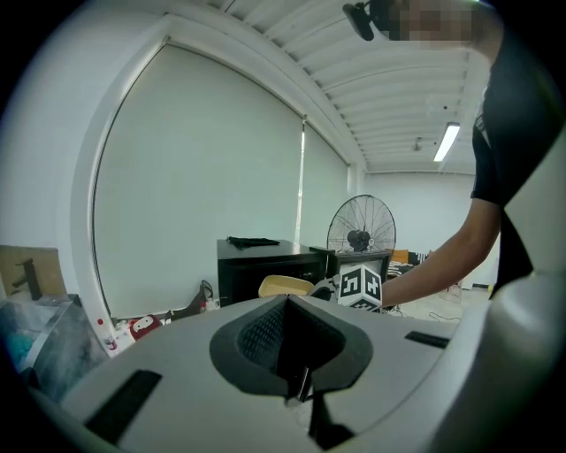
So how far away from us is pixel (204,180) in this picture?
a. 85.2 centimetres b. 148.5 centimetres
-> a. 85.2 centimetres
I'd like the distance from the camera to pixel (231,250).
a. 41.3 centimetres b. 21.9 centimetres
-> a. 41.3 centimetres
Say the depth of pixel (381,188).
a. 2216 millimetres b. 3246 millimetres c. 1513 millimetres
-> b. 3246 millimetres
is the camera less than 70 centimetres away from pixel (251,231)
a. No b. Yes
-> a. No
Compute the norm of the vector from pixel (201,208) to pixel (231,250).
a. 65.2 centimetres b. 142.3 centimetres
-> a. 65.2 centimetres
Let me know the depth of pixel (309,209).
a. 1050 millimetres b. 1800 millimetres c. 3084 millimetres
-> b. 1800 millimetres
